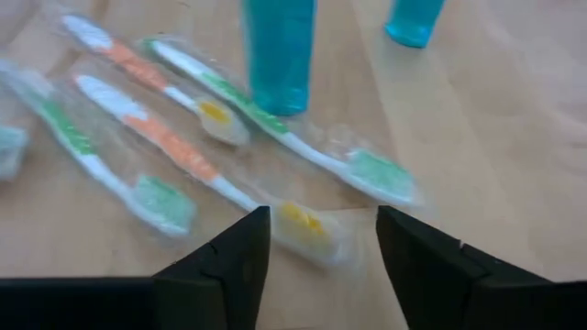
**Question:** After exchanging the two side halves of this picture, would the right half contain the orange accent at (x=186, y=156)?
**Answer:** Yes.

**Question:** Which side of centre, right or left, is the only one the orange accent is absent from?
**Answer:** Right.

